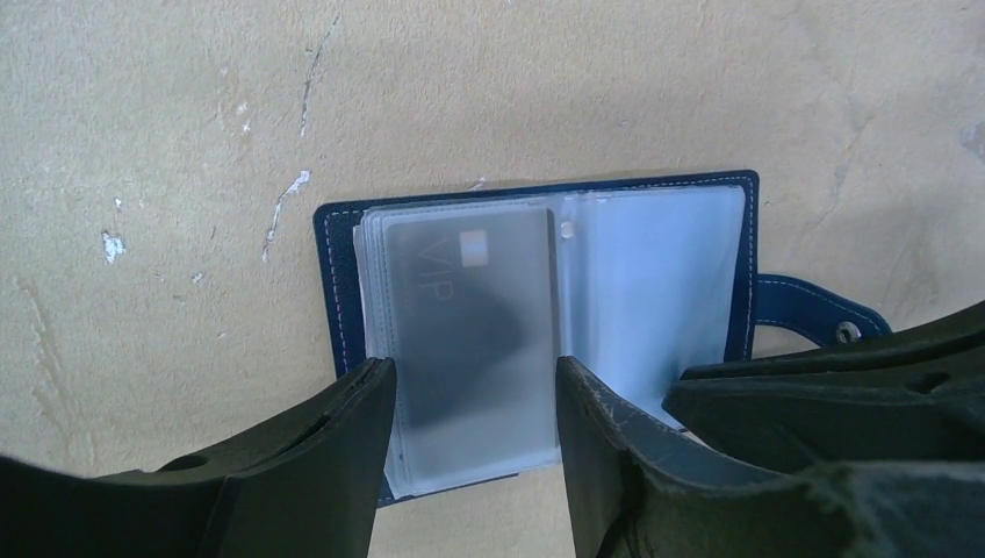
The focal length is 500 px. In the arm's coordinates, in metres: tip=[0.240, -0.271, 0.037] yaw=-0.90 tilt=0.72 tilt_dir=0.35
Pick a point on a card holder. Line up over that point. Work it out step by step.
Card holder: at (511, 281)
Spot straight below the gripper: (463, 353)
Error right in the picture ≈ 0.016 m
Error up in the picture ≈ 0.023 m
Picture right, in the arm's axes = (cos(yaw), sin(yaw)) = (cos(-0.90), sin(-0.90)) = (0.622, -0.783)
Picture up, in the arm's axes = (-sin(yaw), cos(yaw)) = (0.783, 0.622)
Move = error right × picture right + error up × picture up = 0.016 × (0.622, -0.783) + 0.023 × (0.783, 0.622) = (0.028, 0.002) m
Target = tip + move = (0.240, -0.271) + (0.028, 0.002) = (0.268, -0.269) m
Length of the move = √(0.028² + 0.002²) = 0.028 m
Lined up before moving (within 0.02 m)? 0.028 ≥ 0.02, so no
